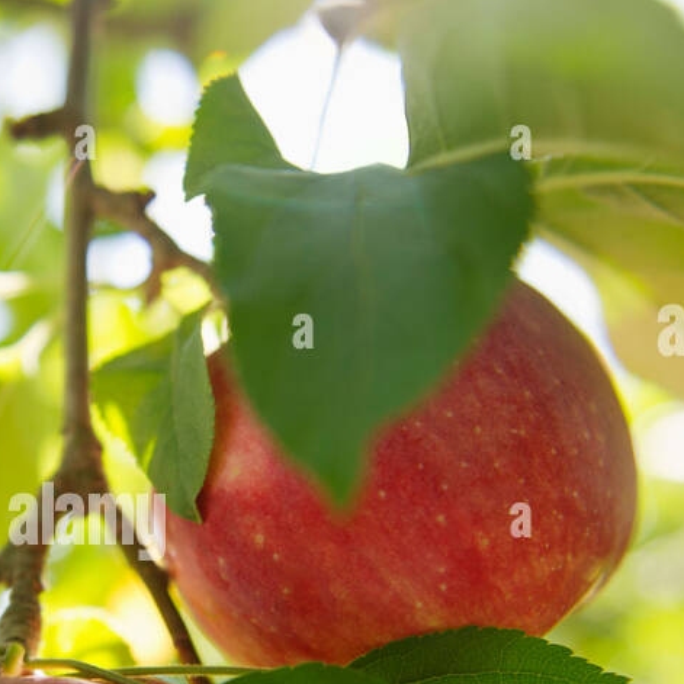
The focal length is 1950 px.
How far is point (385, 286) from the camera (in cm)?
21.7
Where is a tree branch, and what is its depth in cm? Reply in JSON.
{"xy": [82, 222], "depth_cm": 34.3}
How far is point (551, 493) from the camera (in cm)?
27.7
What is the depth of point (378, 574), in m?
0.28
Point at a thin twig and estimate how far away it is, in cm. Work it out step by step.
Location: (148, 231)
Endpoints: (98, 185), (211, 288)
Size in pixels = √((211 − 98)² + (288 − 185)²) = 153 px
Actual size ≈ 2.7 cm
Depth = focal length × actual size / size in pixels = 1950 × 2.7 / 153 = 34.4 cm
